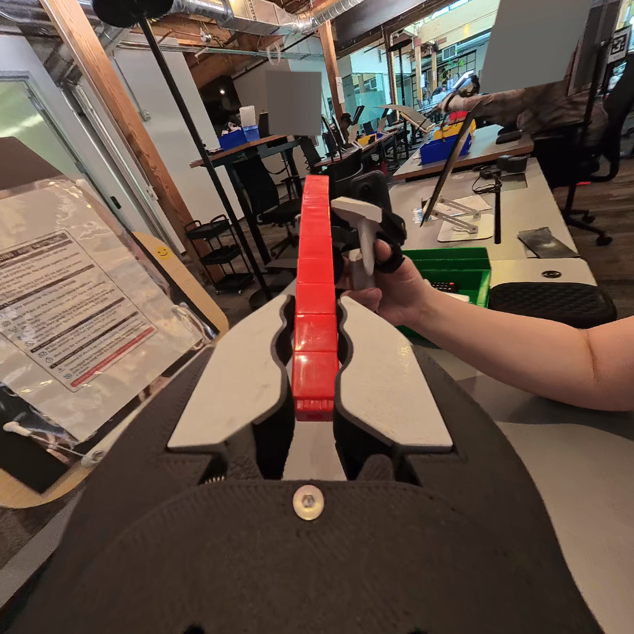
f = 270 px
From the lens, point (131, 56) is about 13.1 feet away.
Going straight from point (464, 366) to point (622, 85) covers 7.0 feet.
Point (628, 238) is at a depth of 5.7 feet.
